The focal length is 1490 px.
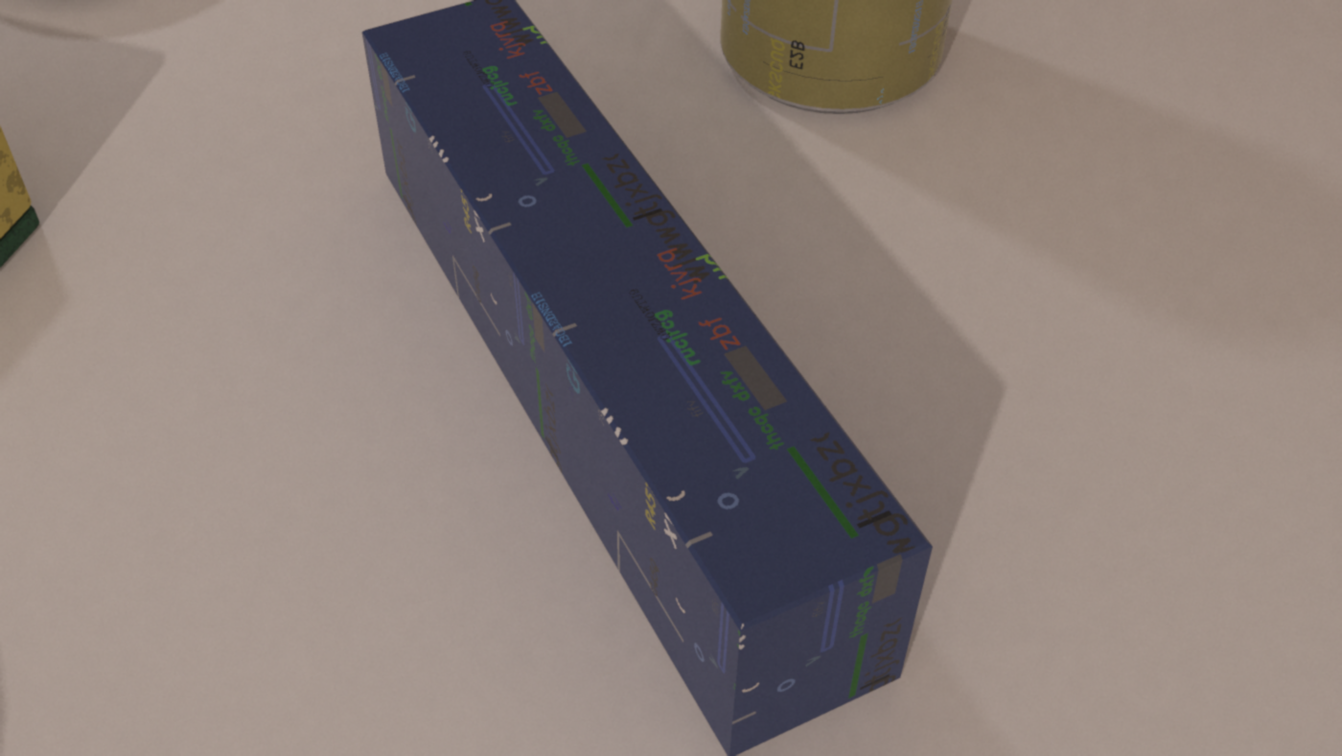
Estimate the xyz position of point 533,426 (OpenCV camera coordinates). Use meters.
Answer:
(-0.032, 0.011, 0.348)

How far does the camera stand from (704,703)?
0.964ft

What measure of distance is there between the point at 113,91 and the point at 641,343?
0.215m

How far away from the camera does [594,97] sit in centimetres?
43.0

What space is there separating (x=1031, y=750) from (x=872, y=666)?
0.117ft

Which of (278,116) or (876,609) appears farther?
(278,116)

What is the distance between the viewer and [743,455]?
281 mm

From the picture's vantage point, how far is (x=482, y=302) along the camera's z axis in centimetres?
35.1

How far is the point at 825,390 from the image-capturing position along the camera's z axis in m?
0.356

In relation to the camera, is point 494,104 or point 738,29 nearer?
point 494,104

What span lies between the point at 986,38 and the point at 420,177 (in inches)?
7.36

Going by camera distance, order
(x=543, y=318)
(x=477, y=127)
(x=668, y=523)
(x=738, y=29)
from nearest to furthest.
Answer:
1. (x=668, y=523)
2. (x=543, y=318)
3. (x=477, y=127)
4. (x=738, y=29)

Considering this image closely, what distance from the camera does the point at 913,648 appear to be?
30.9 cm

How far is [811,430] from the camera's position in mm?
286

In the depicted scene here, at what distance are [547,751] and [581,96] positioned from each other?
0.502 ft

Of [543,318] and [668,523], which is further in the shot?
[543,318]

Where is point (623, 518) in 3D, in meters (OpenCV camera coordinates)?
(-0.010, 0.028, 0.302)

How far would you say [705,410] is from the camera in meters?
0.289

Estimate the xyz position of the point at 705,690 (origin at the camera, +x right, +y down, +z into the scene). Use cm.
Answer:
(0.7, 6.1, 29.0)

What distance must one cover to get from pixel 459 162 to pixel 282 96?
0.117 m

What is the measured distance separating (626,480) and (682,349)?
0.097ft

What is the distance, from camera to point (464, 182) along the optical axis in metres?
0.332

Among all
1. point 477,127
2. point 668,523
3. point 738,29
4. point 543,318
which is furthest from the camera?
point 738,29
